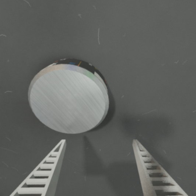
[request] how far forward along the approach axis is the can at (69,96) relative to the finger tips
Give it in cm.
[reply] 1.3 cm along the approach axis.
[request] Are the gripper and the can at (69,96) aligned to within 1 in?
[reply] No.
